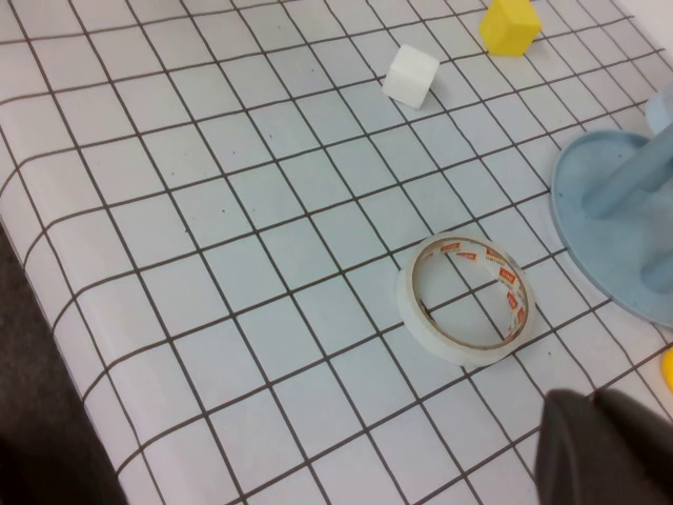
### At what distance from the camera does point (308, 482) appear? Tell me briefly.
Looks like 0.356m.

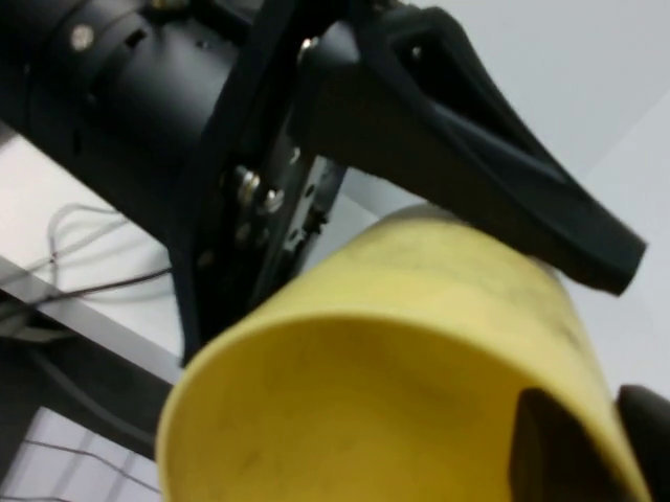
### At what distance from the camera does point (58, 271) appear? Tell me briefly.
Looks like 0.591m.

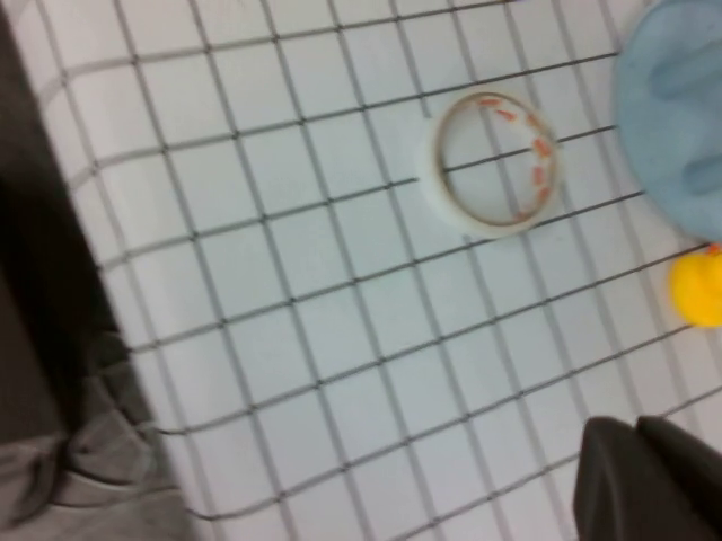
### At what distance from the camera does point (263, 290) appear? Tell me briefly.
Looks like 0.385m.

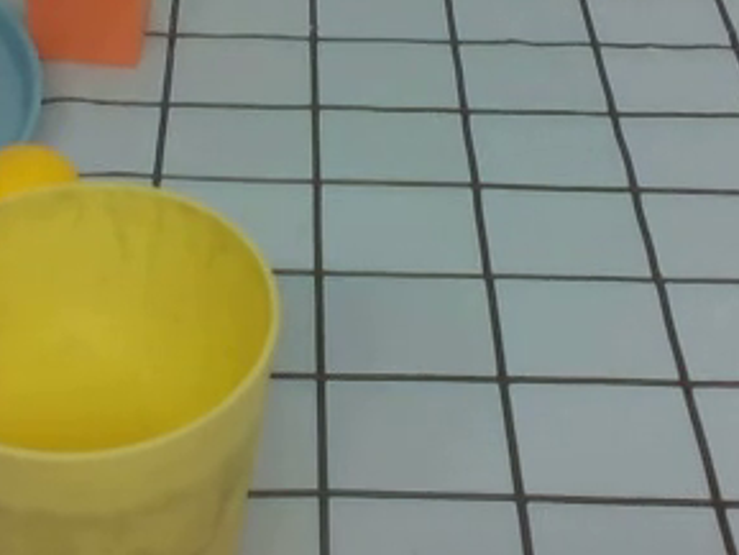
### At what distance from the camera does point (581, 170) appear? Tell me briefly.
Looks like 0.494m.

